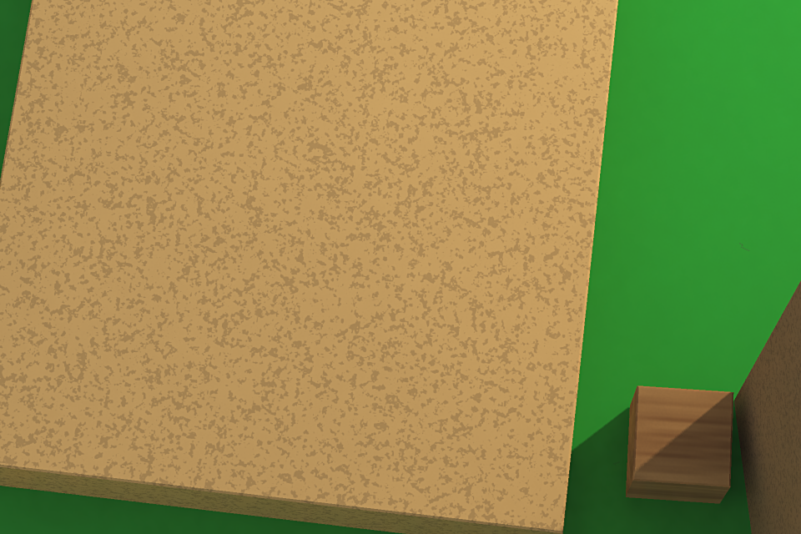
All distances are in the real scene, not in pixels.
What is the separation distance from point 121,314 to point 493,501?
153mm

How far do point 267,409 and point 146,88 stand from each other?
13.3 cm

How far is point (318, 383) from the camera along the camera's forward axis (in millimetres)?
855

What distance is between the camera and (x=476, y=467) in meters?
0.846

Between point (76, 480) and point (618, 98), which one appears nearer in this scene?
point (76, 480)

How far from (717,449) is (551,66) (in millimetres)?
157

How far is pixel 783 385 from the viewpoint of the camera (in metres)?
0.781

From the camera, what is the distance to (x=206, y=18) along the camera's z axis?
89.5 cm

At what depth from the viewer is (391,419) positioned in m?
0.851

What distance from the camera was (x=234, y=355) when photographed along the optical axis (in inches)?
33.80

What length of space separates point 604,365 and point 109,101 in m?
0.214

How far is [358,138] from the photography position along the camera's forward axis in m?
0.880

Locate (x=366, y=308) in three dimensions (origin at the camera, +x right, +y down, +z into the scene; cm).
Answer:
(-1.2, 1.5, 86.2)

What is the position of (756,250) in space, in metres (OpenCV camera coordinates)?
(0.138, -0.006, 0.911)

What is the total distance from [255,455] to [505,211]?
0.130 m

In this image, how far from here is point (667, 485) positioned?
85.6 cm

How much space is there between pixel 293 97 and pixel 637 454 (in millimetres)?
186

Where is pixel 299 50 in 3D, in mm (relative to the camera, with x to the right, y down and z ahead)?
(-38, -82, 890)

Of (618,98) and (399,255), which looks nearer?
(399,255)

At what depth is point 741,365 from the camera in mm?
899
